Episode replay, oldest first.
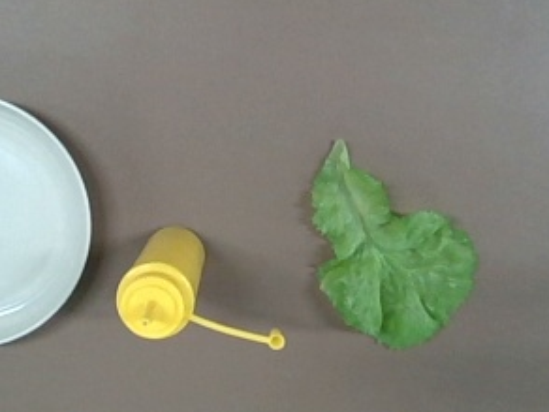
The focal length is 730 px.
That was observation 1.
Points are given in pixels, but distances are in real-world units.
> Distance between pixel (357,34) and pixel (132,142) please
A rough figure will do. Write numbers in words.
Nineteen centimetres
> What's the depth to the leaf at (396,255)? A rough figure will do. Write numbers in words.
Fifty-seven centimetres
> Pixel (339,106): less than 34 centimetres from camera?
Nope
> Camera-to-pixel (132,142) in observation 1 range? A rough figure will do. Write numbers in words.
Fifty-seven centimetres
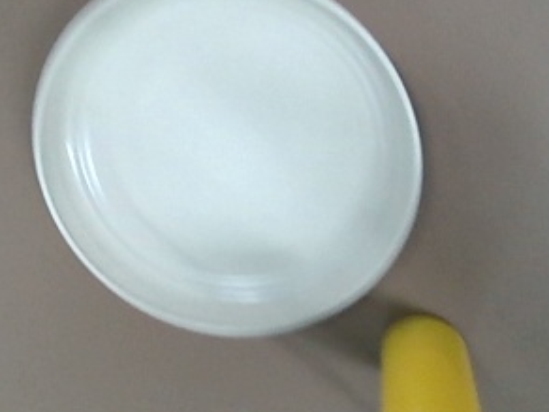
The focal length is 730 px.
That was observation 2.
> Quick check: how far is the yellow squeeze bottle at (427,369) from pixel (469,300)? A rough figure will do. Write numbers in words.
Five centimetres
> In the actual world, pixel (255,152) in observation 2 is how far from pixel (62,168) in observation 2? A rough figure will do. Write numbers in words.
Ten centimetres
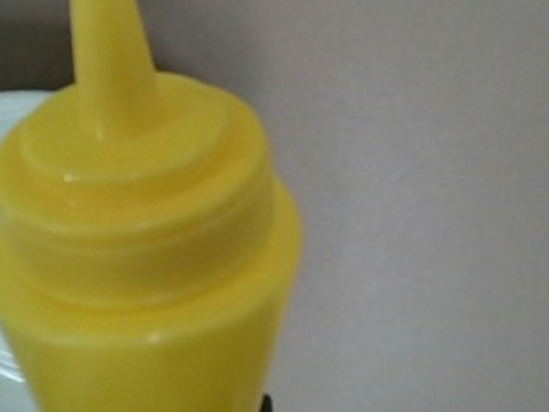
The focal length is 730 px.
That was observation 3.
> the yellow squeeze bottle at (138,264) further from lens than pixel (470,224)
Nope
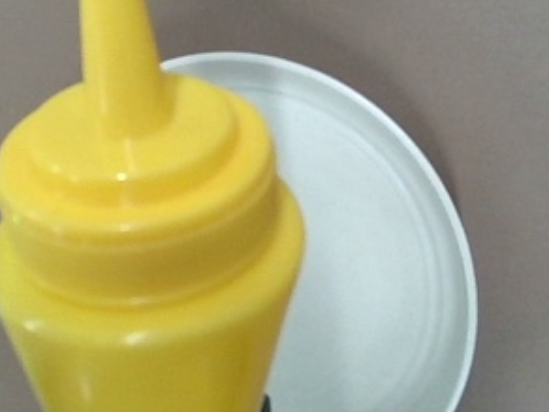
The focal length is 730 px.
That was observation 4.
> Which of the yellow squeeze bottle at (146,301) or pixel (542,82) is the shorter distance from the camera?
The yellow squeeze bottle at (146,301)
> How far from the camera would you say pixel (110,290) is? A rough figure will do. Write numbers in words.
Nine centimetres
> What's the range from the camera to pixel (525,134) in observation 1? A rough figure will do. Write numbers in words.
Fifty-eight centimetres
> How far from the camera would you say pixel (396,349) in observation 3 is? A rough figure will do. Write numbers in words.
Forty centimetres
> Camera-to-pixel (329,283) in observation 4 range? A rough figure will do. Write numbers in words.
Thirty-one centimetres
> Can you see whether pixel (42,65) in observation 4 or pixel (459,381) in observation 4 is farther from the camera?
Pixel (42,65) in observation 4
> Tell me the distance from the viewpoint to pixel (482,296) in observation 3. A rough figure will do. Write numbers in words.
Thirty-eight centimetres
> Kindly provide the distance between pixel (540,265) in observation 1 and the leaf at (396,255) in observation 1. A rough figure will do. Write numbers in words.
Thirteen centimetres
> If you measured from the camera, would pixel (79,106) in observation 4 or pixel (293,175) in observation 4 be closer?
Pixel (79,106) in observation 4
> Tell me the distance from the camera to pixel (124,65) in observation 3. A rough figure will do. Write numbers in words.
Eight centimetres
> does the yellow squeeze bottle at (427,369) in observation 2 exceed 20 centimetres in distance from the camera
Yep
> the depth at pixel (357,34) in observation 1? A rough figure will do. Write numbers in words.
Fifty-six centimetres
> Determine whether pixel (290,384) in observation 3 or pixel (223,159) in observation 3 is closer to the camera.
Pixel (223,159) in observation 3
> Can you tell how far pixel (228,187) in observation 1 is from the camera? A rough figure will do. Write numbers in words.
Fifty-eight centimetres
